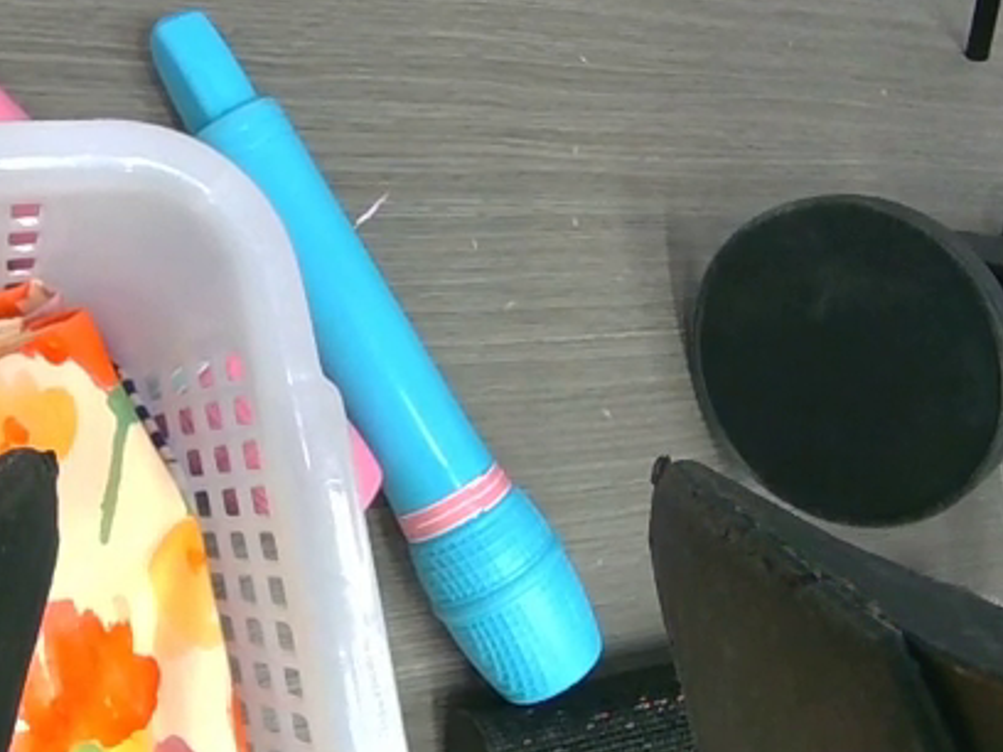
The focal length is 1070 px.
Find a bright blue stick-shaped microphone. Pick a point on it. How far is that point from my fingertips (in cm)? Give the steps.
Where the fingertips would meet: pixel (350, 471), depth ≈ 14.9 cm
Bright blue stick-shaped microphone: pixel (487, 556), depth ≈ 31.2 cm
Ahead = object depth − fingertip depth = 31.2 − 14.9 = 16.3 cm
Right of the fingertips ≈ 3.8 cm
Down from the fingertips ≈ 4.5 cm
Distance = √(ahead² + right² + down²) = √(16.3² + 3.8² + 4.5²) = 17.3 cm
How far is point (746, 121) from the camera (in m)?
0.425
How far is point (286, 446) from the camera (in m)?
0.230
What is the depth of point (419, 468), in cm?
31.5
